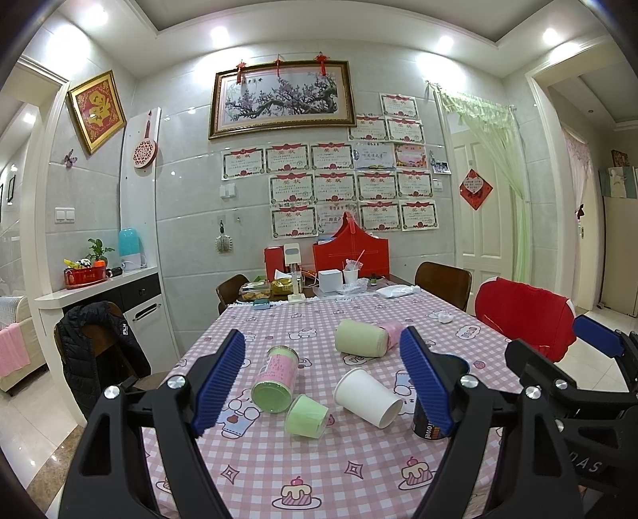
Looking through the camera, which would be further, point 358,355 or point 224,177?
point 224,177

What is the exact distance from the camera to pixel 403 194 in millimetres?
1504

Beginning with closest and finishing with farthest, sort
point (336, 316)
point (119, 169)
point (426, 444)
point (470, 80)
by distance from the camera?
point (426, 444) → point (336, 316) → point (119, 169) → point (470, 80)

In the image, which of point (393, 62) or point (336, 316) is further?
point (393, 62)

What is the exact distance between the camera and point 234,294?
1.071m

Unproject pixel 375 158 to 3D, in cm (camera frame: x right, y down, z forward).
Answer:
(35.8, -70.0, 145.9)

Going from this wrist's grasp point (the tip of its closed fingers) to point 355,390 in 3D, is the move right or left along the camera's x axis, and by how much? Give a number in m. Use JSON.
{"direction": "right", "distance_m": 0.052}

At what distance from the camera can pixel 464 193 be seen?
2165 mm

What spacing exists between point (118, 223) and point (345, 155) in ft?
5.495

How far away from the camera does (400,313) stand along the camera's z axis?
0.762 metres

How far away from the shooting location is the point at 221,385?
0.084 meters

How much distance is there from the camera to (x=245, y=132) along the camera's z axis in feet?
4.490

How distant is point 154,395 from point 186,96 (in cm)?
201.4

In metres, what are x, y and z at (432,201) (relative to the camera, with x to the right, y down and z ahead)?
(0.767, -0.452, 1.524)

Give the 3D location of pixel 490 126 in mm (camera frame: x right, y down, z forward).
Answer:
(1422, -1171, 1438)

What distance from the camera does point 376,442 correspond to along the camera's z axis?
0.271 meters

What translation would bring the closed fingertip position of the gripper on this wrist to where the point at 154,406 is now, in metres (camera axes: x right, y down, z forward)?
(-0.054, 0.011, -0.073)

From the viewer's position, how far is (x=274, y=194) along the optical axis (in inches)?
57.00

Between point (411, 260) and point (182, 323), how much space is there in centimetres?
164.0

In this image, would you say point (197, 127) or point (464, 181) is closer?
point (197, 127)

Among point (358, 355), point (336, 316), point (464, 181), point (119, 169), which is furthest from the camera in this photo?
point (464, 181)

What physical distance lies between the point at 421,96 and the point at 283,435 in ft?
6.730

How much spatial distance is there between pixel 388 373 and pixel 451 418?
427 millimetres

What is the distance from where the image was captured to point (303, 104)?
136.3cm

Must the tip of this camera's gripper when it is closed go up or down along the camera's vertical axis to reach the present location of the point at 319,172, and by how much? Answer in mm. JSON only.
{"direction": "up", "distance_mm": 621}

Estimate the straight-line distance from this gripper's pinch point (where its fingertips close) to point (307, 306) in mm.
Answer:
808

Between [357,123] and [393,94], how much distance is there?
40.1 centimetres
